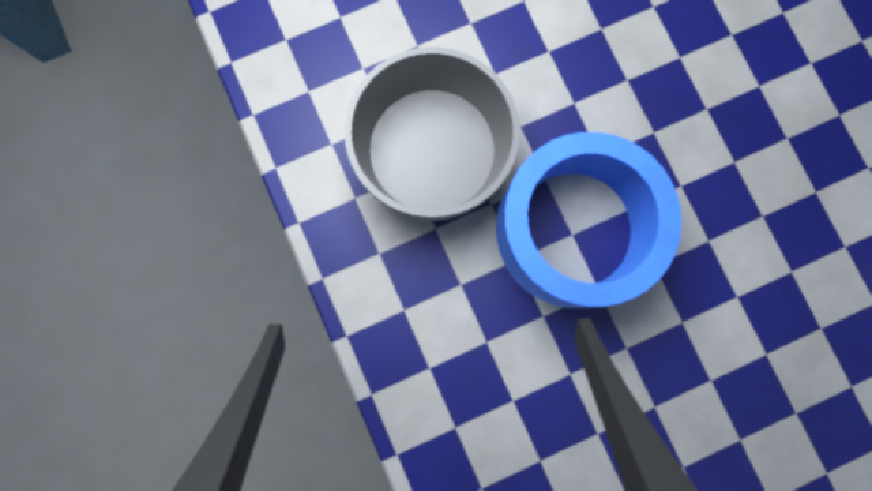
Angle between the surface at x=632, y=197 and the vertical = 0°
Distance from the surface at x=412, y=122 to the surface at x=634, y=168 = 143 mm
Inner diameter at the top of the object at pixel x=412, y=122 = 95 mm
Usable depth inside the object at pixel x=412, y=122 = 40 mm
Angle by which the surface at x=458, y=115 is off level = 0°
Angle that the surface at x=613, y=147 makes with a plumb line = 89°
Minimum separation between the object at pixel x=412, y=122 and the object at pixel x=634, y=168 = 4 mm
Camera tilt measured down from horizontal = 83°
